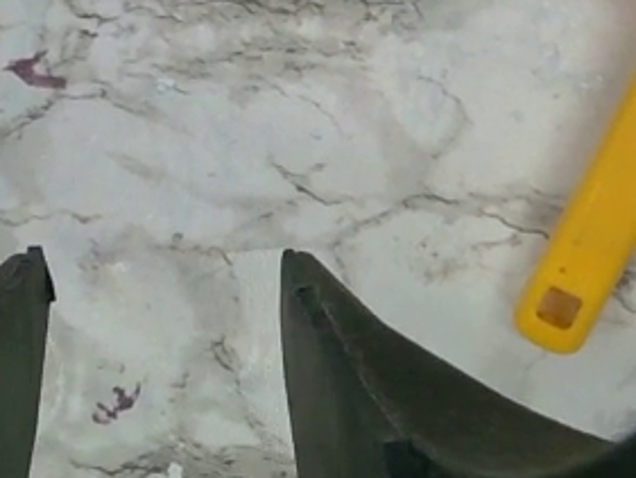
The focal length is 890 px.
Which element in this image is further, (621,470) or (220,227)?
(220,227)

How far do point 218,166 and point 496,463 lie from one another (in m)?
0.26

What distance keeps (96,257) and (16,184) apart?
4.5 centimetres

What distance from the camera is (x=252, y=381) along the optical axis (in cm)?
33.3

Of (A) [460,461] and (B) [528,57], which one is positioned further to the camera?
(B) [528,57]

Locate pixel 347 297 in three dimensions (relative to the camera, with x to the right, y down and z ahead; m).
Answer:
(0.004, 0.008, 0.126)

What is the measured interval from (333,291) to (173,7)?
0.22m

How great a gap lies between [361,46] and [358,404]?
237 millimetres

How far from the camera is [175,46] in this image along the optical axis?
32.4 cm

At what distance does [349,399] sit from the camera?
9.0 cm

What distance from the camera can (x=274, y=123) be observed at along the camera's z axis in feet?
1.05

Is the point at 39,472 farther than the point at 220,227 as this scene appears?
Yes

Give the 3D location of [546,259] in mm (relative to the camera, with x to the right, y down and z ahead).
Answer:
(68, 5, 282)

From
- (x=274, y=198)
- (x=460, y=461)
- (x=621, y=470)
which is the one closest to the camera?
(x=621, y=470)

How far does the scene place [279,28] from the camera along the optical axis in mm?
315

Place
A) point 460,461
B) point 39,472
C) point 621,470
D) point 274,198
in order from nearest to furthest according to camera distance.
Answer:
1. point 621,470
2. point 460,461
3. point 274,198
4. point 39,472

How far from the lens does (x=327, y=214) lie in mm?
320

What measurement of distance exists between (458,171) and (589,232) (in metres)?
0.05

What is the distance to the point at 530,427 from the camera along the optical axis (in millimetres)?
84

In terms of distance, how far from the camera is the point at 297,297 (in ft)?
0.42

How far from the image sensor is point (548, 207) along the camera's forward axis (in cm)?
30.4

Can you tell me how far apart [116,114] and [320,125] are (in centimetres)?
7.9

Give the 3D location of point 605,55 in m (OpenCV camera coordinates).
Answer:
(0.091, -0.059, 0.295)
